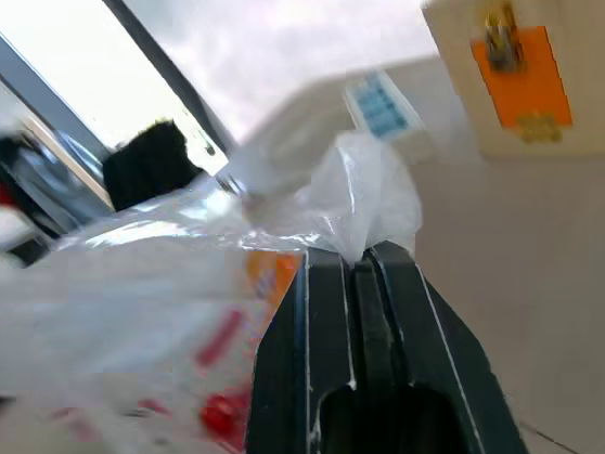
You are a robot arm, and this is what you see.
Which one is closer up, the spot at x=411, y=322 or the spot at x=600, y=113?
The spot at x=411, y=322
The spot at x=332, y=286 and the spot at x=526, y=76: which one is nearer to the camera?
The spot at x=332, y=286
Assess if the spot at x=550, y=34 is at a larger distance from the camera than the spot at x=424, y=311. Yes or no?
Yes
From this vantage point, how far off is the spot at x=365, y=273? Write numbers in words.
Three inches
